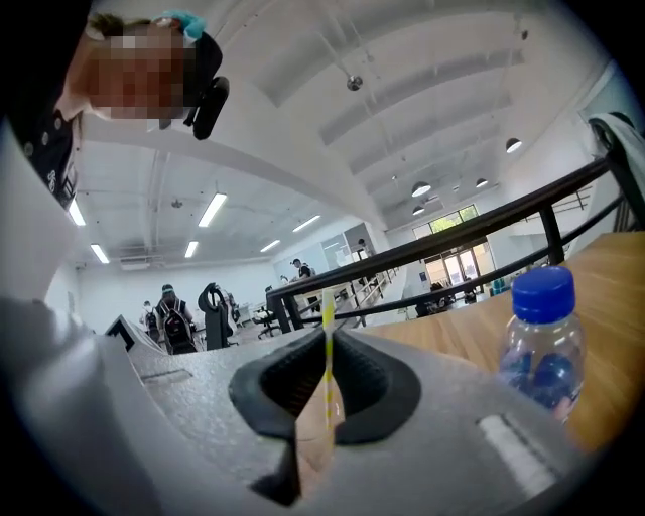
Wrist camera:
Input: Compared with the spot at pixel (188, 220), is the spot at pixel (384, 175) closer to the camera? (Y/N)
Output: N.
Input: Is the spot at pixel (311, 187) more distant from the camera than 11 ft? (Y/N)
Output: N.
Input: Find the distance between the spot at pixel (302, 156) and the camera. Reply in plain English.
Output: Depth: 6.5 ft.
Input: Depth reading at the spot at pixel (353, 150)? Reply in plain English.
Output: 11.2 ft from the camera.
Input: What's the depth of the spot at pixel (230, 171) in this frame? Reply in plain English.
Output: The spot at pixel (230, 171) sits about 9.1 ft away.
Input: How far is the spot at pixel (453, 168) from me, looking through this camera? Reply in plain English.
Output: Estimated at 14.5 ft.
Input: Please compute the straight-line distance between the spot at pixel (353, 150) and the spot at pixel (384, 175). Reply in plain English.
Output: 5.6 ft or so.
